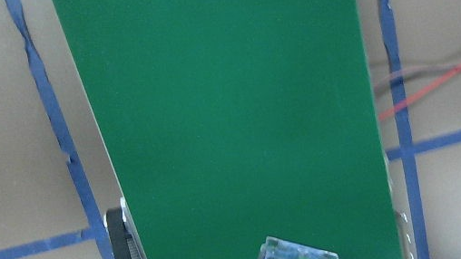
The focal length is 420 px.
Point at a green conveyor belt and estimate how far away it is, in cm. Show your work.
Location: (219, 56)
Opposite edges: (110, 153), (373, 106)
Span in pixels = √((373 - 110)² + (153 - 106)²) = 267 px
True span ≈ 14.7 cm
Distance = focal length × true span / span in pixels = 420 × 14.7 / 267 = 23.1 cm
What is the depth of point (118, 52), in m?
0.216
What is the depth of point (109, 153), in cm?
23.0
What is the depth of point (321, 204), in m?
0.249
